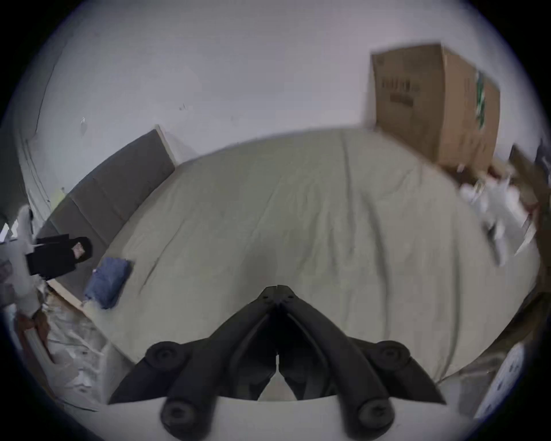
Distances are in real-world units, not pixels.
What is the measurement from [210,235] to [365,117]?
3.595 feet

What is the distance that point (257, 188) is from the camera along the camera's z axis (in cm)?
51.2

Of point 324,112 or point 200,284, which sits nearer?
point 200,284

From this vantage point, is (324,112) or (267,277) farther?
(324,112)

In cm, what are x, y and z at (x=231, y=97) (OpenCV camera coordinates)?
(-27.0, -75.7, 79.1)

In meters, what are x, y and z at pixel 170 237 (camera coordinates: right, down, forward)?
(-0.321, 0.050, 0.433)

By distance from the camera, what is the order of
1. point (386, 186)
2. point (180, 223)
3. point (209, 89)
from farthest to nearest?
point (209, 89) → point (180, 223) → point (386, 186)

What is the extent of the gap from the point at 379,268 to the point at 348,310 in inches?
3.72

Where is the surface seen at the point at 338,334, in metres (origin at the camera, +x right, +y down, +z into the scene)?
(0.026, 0.047, 0.053)

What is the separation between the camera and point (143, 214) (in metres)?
0.614

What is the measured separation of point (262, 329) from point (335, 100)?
110.3 centimetres

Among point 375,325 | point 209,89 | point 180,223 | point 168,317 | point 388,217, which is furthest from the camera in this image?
point 209,89

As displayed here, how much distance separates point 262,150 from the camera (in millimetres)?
780

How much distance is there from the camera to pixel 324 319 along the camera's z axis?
64 mm

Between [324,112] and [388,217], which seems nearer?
[388,217]

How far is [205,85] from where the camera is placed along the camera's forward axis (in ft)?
2.374

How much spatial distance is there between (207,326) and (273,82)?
1106 millimetres

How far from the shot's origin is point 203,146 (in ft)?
3.376

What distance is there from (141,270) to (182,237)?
0.171 m

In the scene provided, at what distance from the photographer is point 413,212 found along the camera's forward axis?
12.04 inches

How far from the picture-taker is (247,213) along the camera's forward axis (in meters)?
0.430

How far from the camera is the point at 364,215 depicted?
337 mm

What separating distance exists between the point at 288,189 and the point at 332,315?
1.150ft
